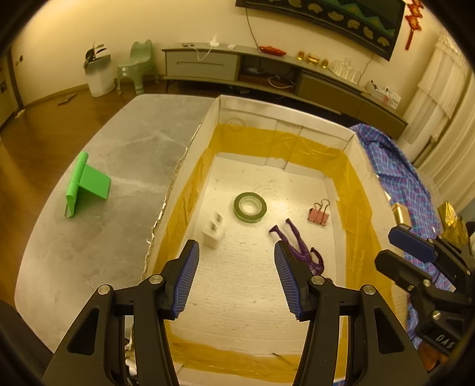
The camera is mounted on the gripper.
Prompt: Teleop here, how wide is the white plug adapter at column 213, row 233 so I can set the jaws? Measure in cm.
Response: About 2.1 cm

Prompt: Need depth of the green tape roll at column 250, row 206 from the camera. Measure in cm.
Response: About 26.7 cm

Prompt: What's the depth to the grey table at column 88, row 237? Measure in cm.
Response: About 20.8 cm

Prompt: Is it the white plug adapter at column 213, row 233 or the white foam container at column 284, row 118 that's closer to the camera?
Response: The white plug adapter

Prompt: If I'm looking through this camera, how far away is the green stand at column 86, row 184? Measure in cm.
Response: About 21.7 cm

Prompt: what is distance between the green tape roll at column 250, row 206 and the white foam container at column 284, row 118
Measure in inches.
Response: About 5.5 in

